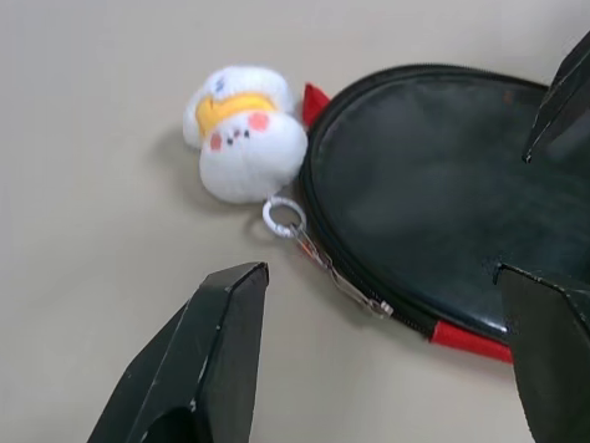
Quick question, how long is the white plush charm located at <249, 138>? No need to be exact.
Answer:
59 millimetres
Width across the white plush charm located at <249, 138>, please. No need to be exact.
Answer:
41 millimetres
